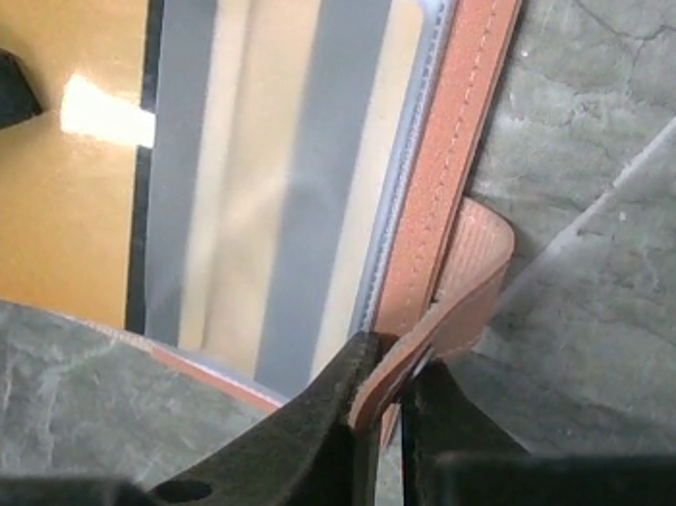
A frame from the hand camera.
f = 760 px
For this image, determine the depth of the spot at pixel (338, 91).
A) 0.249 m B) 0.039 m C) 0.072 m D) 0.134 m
D) 0.134 m
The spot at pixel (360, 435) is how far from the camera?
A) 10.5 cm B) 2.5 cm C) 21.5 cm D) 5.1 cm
A) 10.5 cm
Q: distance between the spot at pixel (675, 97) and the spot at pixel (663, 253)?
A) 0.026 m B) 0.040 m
A) 0.026 m
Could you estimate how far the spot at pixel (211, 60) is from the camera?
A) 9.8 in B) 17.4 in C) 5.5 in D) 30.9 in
C) 5.5 in
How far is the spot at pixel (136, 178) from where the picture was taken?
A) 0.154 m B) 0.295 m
A) 0.154 m
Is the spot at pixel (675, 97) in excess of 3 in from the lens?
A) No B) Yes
B) Yes
